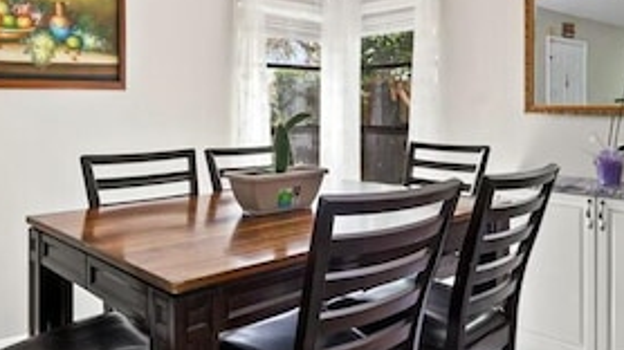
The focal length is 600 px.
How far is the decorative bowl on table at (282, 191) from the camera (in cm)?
206.1
